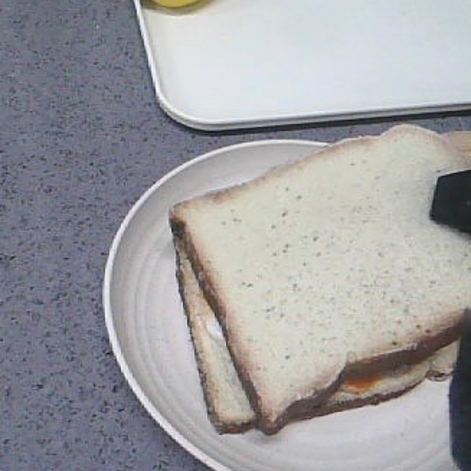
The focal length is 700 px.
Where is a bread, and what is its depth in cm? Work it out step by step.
Pixel: (333, 264)
Edge pixels: (190, 328), (466, 236)
Span in pixels = √((466 - 190)² + (328 - 236)²) = 291 px
True span ≈ 13.0 cm
Depth = focal length × true span / span in pixels = 700 × 13.0 / 291 = 31.3 cm
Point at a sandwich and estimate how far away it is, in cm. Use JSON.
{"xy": [212, 372], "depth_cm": 30.7}
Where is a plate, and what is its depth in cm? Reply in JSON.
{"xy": [177, 422], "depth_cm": 29.3}
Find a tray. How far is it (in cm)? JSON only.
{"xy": [378, 19], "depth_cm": 52.5}
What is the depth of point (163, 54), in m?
0.473
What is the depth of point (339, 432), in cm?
31.1
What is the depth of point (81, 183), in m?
0.393
